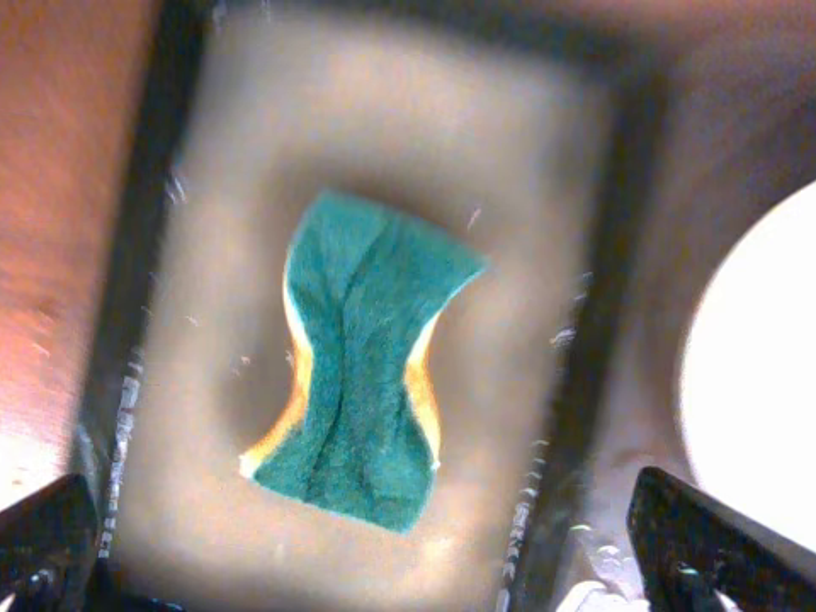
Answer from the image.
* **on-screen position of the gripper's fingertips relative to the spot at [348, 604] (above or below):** above
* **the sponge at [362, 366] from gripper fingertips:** 4.0 inches
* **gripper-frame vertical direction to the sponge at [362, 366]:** down
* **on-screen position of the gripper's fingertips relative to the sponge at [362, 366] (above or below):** below
